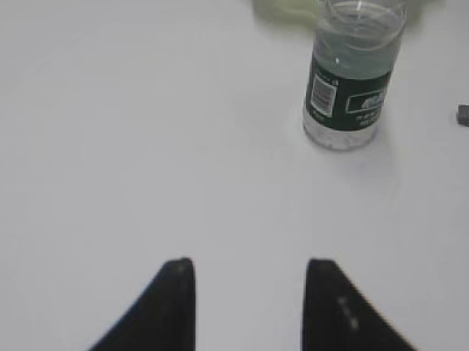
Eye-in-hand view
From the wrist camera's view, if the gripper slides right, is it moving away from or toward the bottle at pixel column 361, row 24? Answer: toward
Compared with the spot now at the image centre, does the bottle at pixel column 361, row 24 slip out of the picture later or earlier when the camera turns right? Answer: later
